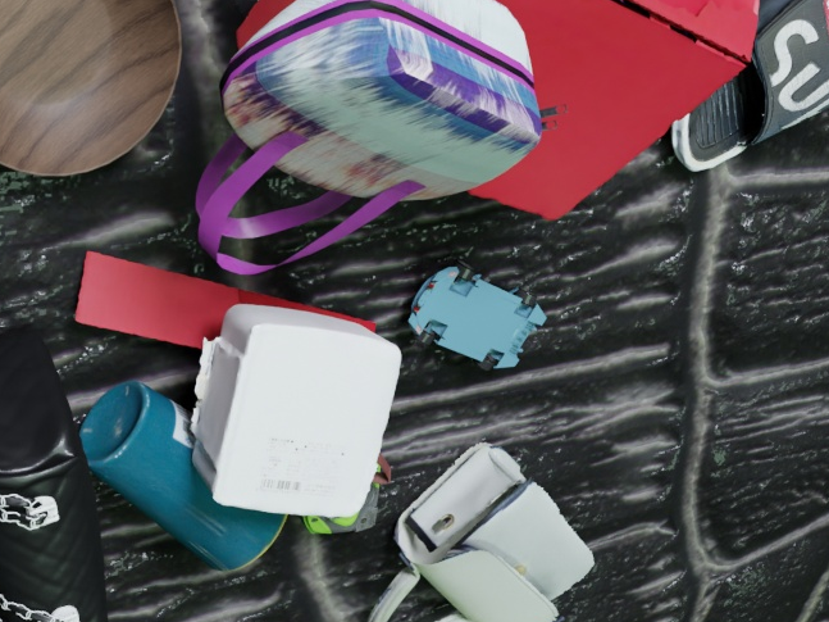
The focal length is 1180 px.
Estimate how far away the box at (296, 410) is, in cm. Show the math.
Endpoints: (299, 310), (299, 516)
True size ≈ 11.9 cm
Size in pixels = 516 - 310 = 206 px
Depth = focal length * true size / size in pixels = 1180 * 11.9 / 206 = 68.2 cm
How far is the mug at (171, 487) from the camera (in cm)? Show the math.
Endpoints: (93, 405), (269, 547)
True size ≈ 13.7 cm
Size in pixels = sqrt((269 - 93)^2 + (547 - 405)^2) = 226 px
Depth = focal length * true size / size in pixels = 1180 * 13.7 / 226 = 71.5 cm
